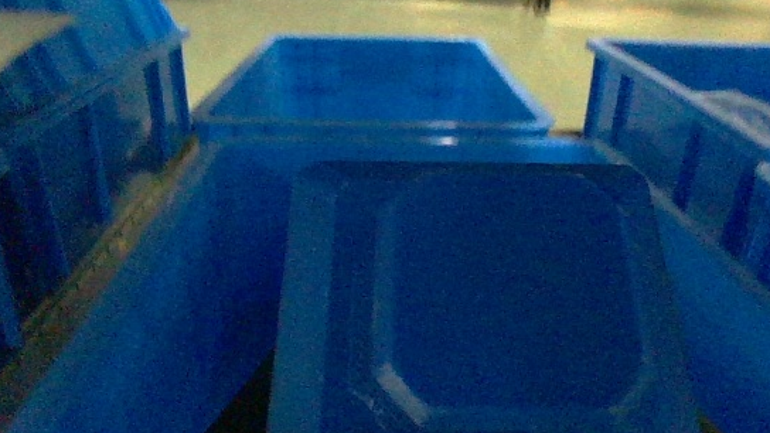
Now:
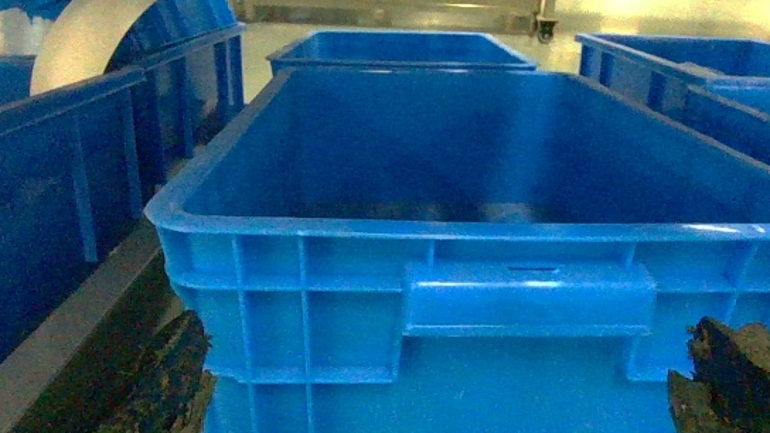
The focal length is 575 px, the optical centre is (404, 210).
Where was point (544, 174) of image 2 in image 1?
hidden
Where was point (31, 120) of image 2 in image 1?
out of view
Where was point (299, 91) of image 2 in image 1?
[229, 172]
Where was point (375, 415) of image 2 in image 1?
out of view
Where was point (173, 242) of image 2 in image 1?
out of view
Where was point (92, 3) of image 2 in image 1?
out of view
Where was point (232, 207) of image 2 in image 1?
out of view
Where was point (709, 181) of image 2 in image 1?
out of view
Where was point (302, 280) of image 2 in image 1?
out of view
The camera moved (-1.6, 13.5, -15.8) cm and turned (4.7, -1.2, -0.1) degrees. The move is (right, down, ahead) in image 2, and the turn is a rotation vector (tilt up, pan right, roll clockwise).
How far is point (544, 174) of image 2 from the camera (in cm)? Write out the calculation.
In image 1: hidden, so can't triangulate
Depth by eye ≈ 65.9 cm
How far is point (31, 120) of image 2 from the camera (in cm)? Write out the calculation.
In image 1: out of view, so can't triangulate
Depth by eye ≈ 41.1 cm
